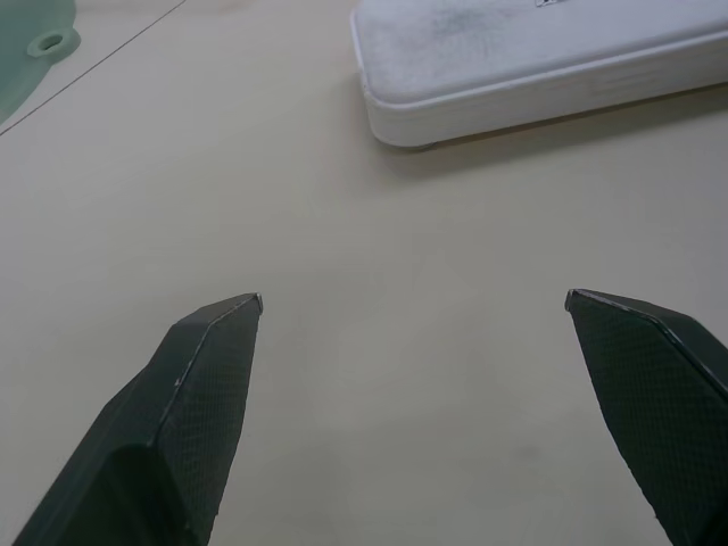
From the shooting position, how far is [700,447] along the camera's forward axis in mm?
63

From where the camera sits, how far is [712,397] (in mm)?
60

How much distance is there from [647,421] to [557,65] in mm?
123

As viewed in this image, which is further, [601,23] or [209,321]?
[601,23]

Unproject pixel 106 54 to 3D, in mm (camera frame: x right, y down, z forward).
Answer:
(-157, -135, 270)

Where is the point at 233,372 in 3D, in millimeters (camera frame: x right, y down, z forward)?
(-24, 18, 83)

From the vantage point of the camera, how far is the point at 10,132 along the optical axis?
250 mm

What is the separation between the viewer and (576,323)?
0.10 meters

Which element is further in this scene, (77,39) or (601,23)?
(77,39)

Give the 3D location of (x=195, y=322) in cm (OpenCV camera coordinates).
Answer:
(-2.8, 0.8, 7.4)

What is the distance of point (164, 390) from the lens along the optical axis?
0.200 feet

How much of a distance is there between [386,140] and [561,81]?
64mm

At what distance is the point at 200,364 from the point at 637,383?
0.07 m

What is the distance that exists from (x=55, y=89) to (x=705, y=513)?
0.34 m

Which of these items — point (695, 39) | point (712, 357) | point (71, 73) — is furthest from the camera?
point (71, 73)

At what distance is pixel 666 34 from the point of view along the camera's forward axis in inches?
5.73

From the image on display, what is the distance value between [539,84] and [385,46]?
6.0 cm

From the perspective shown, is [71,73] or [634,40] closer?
[634,40]

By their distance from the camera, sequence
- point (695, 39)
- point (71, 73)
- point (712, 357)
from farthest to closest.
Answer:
point (71, 73)
point (695, 39)
point (712, 357)

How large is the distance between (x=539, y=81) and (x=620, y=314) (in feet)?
0.34

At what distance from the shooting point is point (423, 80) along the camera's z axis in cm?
15.7

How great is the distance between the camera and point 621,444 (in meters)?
0.08

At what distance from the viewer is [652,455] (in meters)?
0.07
